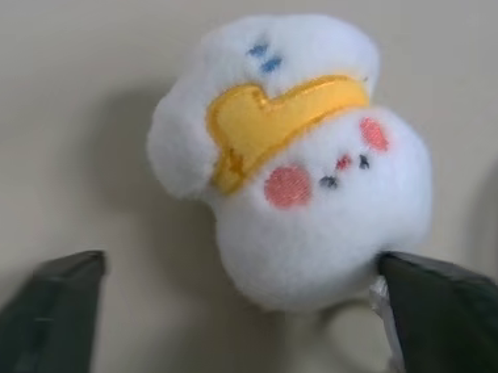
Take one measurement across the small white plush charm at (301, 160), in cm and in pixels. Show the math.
Actual size: about 6.0 cm
Edges: (210, 35), (374, 260)
Apparent size = sqrt((374 - 210)^2 + (260 - 35)^2) = 278 px
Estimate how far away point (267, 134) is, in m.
0.10
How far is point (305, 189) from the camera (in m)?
0.10
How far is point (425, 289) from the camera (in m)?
0.09
